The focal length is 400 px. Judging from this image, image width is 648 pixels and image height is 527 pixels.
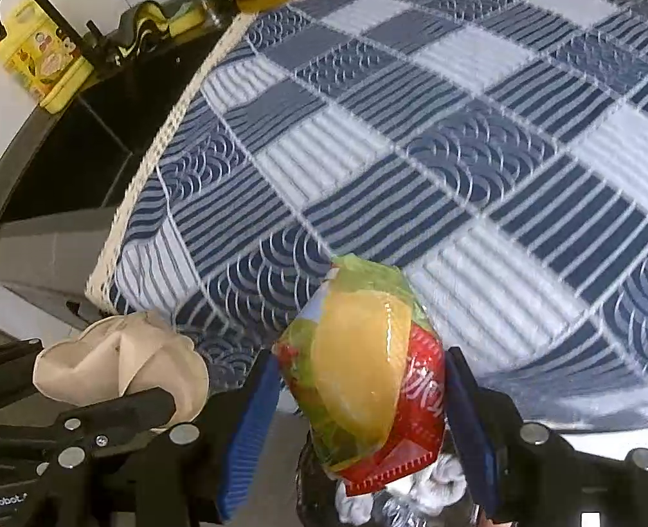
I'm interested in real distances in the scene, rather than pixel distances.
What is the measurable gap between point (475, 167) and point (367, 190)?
64 millimetres

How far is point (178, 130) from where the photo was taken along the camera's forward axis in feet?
1.107

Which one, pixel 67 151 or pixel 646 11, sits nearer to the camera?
pixel 646 11

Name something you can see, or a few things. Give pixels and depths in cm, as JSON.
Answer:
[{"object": "crinkly snack wrapper", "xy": [368, 383], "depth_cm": 10.7}]

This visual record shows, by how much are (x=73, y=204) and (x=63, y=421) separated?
65.4 cm

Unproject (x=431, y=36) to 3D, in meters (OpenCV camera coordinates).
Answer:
(0.088, -0.192, 0.286)

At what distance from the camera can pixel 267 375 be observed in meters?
0.109

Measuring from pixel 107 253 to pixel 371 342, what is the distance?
0.871 feet

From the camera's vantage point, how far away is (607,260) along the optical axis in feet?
0.510

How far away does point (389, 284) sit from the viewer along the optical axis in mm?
118

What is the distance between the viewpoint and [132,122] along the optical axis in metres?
0.658

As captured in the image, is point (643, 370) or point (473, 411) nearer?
point (473, 411)

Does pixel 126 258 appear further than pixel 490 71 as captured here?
Yes

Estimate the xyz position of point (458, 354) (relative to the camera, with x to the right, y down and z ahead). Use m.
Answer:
(0.040, 0.028, 0.112)

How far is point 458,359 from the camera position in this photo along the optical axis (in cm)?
10.9

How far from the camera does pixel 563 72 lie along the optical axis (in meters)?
0.221

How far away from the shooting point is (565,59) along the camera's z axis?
8.92 inches

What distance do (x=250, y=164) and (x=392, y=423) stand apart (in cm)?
22.1
